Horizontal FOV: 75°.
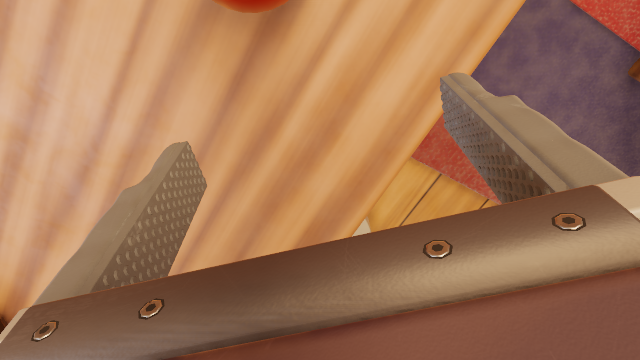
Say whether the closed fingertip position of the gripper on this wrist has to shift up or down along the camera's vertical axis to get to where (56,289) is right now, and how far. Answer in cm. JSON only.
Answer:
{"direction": "down", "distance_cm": 4.8}

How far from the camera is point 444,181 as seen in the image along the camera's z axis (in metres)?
0.967

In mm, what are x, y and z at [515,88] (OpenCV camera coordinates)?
(390, -182, 833)

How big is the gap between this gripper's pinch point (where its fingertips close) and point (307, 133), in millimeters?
227

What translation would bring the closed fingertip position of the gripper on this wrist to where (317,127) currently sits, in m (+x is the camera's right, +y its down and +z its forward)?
(-0.001, -0.031, 0.223)

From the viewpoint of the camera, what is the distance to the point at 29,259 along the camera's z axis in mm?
483

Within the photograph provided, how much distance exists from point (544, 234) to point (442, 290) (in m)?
0.019

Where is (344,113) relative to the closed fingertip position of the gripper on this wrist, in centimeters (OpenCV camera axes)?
(2.5, -4.4, 21.6)

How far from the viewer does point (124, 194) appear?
14.8 cm

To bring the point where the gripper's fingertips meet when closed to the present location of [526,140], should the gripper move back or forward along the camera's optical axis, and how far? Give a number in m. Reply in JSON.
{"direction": "back", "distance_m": 0.074}

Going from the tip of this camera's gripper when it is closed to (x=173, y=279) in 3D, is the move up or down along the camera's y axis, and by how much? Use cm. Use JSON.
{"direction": "down", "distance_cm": 3.9}

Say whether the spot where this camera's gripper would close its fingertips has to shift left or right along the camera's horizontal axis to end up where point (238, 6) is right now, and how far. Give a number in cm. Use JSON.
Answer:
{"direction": "left", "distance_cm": 4.2}

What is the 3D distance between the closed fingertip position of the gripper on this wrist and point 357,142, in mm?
235

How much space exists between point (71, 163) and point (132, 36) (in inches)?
5.99

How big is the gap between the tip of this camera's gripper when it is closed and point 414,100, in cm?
23.6

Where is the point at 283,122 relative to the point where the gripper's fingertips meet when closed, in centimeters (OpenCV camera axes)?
(-3.4, -3.6, 22.0)

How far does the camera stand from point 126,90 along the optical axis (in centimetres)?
38.8

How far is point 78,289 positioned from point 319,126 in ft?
1.045

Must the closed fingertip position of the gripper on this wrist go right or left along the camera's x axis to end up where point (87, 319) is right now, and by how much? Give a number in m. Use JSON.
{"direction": "left", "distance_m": 0.040}

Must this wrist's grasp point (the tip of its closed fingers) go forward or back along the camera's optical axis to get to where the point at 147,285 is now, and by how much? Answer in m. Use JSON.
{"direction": "back", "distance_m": 0.105}
